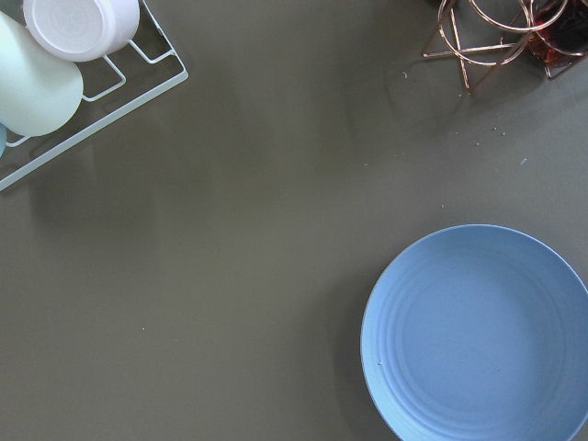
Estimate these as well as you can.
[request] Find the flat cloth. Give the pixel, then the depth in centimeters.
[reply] no flat cloth visible
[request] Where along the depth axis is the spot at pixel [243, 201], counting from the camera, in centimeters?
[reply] around 42.7 centimetres
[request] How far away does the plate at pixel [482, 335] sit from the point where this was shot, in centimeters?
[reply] around 41.8 centimetres
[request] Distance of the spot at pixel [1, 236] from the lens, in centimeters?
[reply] around 41.8 centimetres
